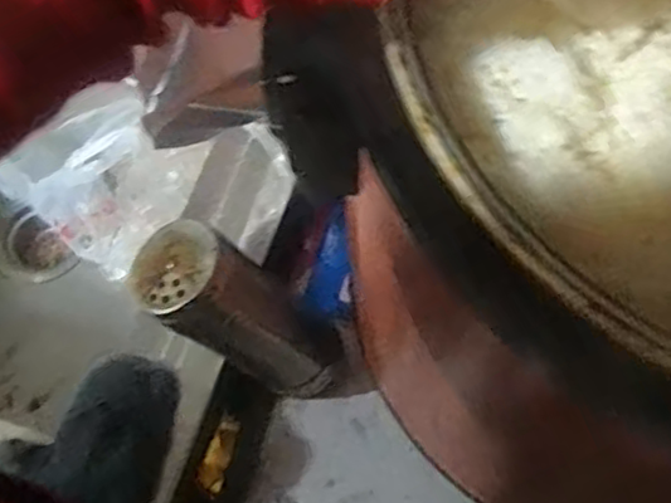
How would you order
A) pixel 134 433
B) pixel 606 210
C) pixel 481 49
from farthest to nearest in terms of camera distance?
1. pixel 134 433
2. pixel 481 49
3. pixel 606 210

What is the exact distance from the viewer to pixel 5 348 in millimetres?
848

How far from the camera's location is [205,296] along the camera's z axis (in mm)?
474

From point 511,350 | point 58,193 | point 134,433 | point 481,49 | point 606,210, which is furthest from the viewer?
point 58,193

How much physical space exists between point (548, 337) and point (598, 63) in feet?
0.547

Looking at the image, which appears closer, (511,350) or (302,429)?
(511,350)

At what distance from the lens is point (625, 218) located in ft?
1.020

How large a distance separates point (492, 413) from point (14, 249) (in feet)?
2.162

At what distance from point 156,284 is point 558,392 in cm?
23.6

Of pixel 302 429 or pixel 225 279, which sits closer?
pixel 225 279

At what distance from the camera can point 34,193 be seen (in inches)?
30.49

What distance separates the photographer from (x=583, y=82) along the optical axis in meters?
0.320

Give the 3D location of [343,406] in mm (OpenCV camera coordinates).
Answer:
(5, 112, 595)

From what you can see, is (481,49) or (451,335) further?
(451,335)

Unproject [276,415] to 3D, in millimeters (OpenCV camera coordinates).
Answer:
(-42, 117, 590)

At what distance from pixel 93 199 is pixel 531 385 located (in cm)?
46.8

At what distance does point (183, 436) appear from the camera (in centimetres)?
56.1

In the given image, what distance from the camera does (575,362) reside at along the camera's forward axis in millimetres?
449

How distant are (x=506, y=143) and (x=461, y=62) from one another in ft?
0.154

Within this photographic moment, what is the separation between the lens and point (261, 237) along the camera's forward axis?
0.630 metres

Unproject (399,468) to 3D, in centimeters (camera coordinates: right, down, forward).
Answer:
(4.5, 15.2, 57.7)

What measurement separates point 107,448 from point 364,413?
0.177 m

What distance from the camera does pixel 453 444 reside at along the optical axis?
1.579 ft
